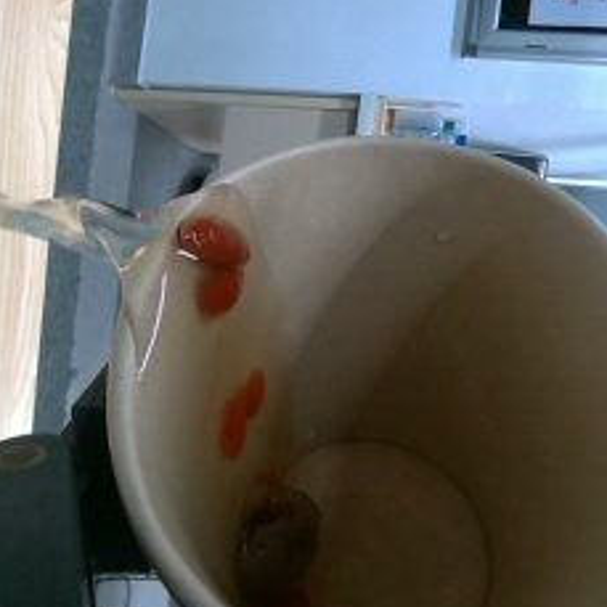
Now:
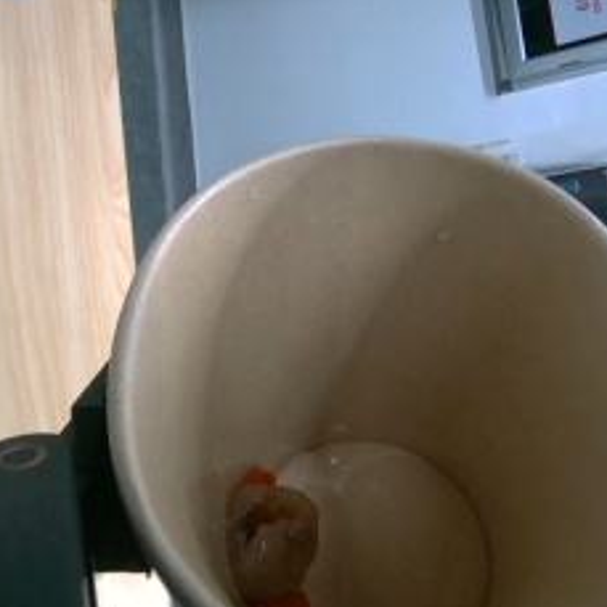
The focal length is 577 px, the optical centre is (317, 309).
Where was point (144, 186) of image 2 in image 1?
[81, 45]
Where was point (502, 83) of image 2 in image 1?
[468, 46]
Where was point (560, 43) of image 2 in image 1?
[532, 24]
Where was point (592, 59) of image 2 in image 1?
[555, 48]
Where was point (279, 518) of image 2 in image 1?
moved
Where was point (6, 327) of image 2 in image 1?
out of view
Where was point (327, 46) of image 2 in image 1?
out of view
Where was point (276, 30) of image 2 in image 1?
out of view
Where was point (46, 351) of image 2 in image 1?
out of view
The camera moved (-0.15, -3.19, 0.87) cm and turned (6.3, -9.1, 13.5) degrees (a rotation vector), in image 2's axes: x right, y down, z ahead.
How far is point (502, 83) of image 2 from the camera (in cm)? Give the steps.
In image 1: (468, 46)
Lens distortion: small
Corrected for the turn = (468, 46) rotated by (-6.3, 9.1, -13.5) degrees = (501, 71)
Disparity in y = 71 - 83 = -12 px
Pixels from centre = 71 - 309 = -238 px
Depth = (focal length · move down - pixels from centre · move ahead) / disparity = (577 · (-3.19) - (-238) · 0.87) / (-12) = (-1840.63 - (-207.06)) / (-12) = -1633.57 / (-12) = 136.1 cm
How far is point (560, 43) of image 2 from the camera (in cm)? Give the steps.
In image 1: (532, 24)
Lens distortion: small
Corrected for the turn = (532, 24) rotated by (-6.3, 9.1, -13.5) degrees = (560, 31)
Disparity in y = 31 - 43 = -12 px
Pixels from centre = 31 - 309 = -278 px
Depth = (focal length · move down - pixels from centre · move ahead) / disparity = (577 · (-3.19) - (-278) · 0.87) / (-12) = (-1840.63 - (-241.86)) / (-12) = -1598.77 / (-12) = 133.2 cm
